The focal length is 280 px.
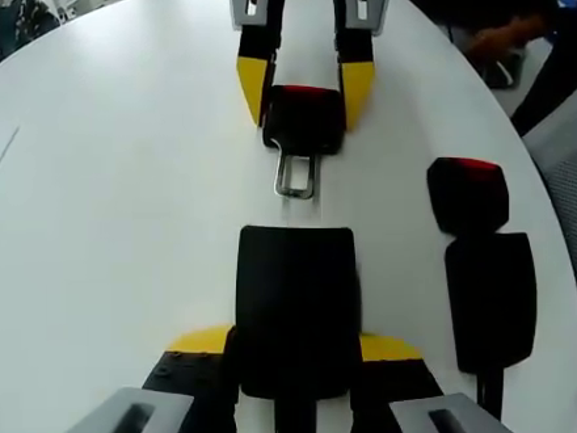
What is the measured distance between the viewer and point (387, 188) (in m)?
0.17

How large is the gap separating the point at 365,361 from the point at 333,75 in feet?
0.73

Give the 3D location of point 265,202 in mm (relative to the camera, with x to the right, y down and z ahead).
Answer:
(-13, -8, 161)

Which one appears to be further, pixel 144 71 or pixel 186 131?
pixel 144 71

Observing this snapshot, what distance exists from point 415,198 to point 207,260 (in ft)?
0.42

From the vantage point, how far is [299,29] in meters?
0.26

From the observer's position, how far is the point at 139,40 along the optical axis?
10.70 inches

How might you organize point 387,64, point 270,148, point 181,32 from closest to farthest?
point 270,148, point 387,64, point 181,32

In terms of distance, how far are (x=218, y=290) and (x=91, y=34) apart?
0.50 meters

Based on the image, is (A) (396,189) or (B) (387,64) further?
(B) (387,64)

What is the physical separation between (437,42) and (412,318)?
33.8cm

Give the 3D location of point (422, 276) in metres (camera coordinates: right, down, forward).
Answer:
(0.075, 0.034, 0.140)

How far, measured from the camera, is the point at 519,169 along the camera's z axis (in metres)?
0.18

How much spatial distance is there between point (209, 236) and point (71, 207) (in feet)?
0.38

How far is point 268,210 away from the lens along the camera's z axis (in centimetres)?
15.9

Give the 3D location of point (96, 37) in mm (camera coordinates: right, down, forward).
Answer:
(-319, -286, 301)

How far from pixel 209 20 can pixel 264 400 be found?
39.5cm

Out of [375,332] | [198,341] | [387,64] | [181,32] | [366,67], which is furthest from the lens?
[181,32]

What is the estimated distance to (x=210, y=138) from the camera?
18.4 centimetres

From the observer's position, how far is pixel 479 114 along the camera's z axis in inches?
8.07

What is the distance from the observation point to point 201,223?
155 mm

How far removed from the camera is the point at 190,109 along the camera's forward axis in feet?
0.65

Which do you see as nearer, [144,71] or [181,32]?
[144,71]
